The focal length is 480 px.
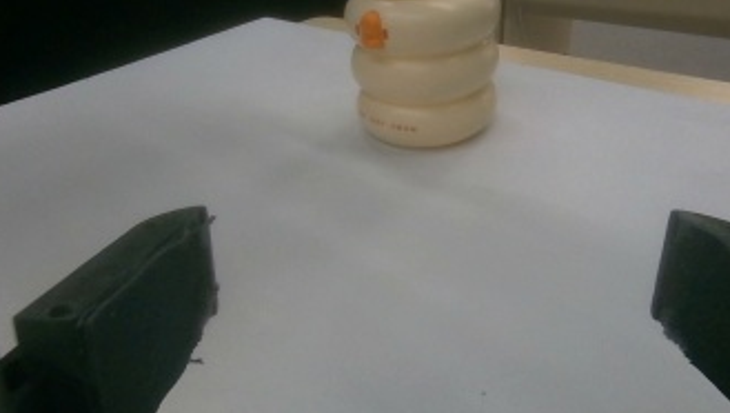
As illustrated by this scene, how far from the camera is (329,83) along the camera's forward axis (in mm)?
445

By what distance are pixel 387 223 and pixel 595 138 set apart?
16.3cm

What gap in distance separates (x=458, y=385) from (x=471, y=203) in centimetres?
11.9

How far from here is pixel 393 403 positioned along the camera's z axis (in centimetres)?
18.6

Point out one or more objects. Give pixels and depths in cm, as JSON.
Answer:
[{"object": "cup", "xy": [424, 58], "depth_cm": 29.4}]

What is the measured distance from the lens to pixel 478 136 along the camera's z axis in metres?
0.339

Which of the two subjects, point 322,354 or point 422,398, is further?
point 322,354

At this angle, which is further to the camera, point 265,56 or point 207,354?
point 265,56

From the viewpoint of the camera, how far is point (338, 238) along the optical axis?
268 mm

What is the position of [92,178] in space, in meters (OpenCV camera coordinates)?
(-0.194, -0.020, 0.351)

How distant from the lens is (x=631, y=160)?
11.62 inches

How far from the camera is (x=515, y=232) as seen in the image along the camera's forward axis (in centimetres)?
25.5

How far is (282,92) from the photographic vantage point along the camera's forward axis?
1.444ft

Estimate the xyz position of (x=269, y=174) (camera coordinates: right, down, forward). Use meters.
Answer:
(-0.064, -0.022, 0.331)

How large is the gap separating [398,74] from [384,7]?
0.040 metres

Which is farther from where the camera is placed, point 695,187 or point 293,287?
point 695,187

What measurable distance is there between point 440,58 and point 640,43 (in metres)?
1.526

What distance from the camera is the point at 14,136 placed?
0.420 m
